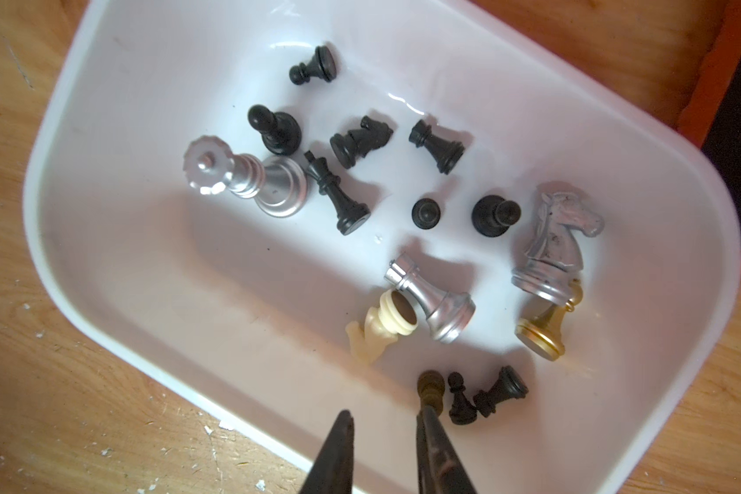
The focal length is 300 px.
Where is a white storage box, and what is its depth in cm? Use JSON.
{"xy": [193, 291], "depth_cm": 16.2}
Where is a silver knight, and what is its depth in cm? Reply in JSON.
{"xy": [556, 241], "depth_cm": 14.5}
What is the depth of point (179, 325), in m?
0.137
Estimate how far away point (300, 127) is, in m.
0.165
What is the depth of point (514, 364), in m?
0.172
